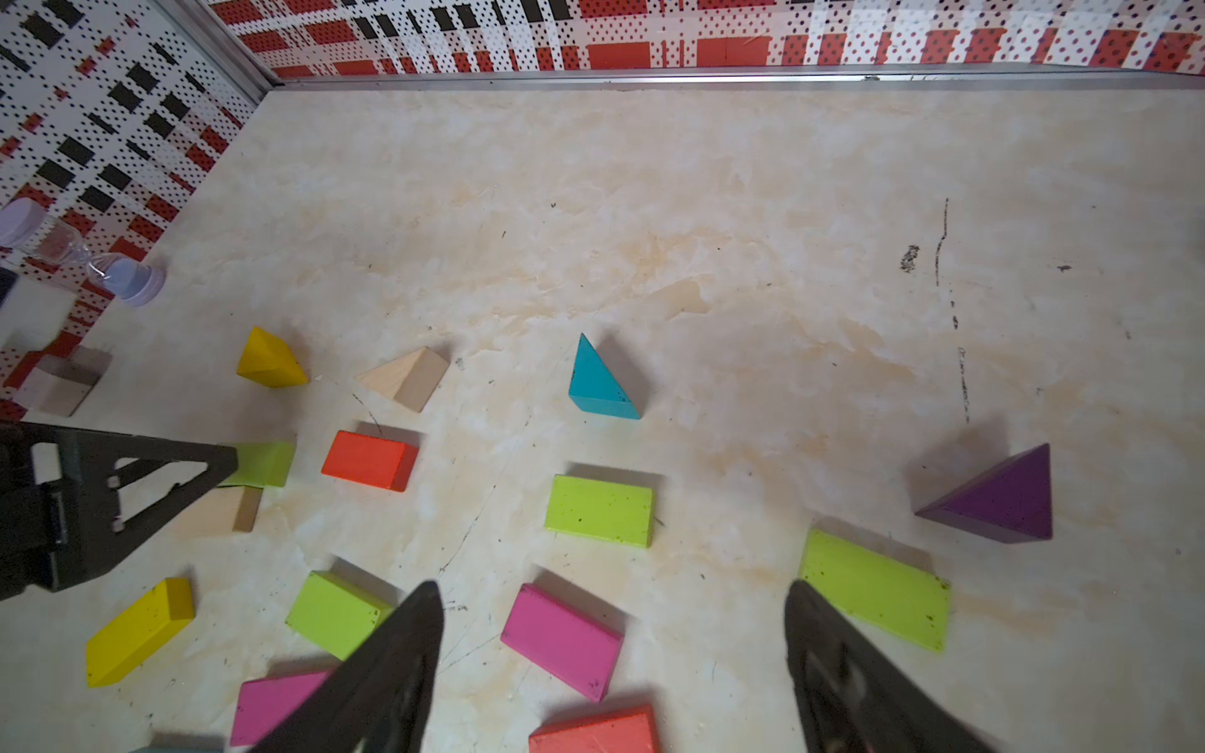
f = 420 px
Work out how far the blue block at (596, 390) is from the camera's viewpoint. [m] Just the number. 0.251
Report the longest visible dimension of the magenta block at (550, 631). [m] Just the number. 0.060
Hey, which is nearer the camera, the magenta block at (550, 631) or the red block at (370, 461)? magenta block
